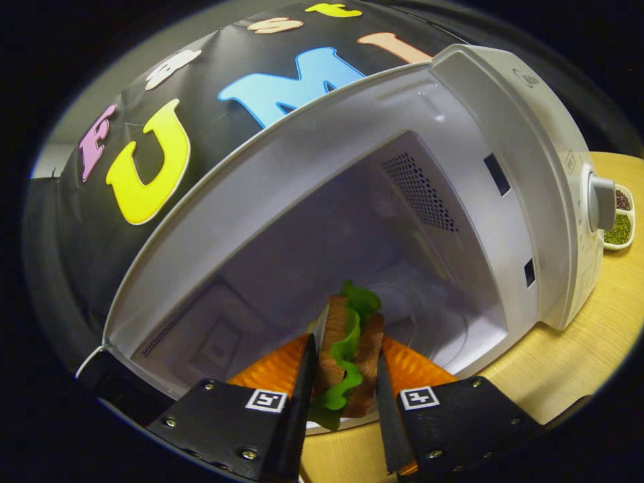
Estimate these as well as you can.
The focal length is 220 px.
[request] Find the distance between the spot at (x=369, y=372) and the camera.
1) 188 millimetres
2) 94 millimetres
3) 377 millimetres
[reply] 2
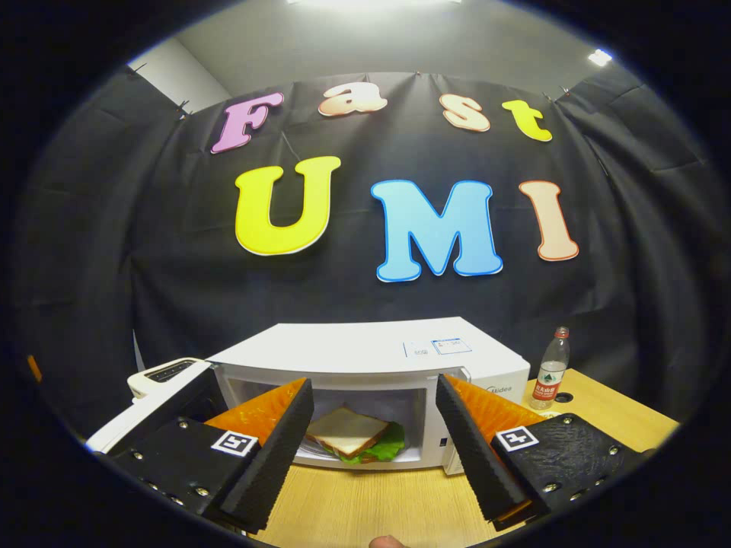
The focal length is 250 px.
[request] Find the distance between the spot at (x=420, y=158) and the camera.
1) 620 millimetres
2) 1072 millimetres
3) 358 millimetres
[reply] 1
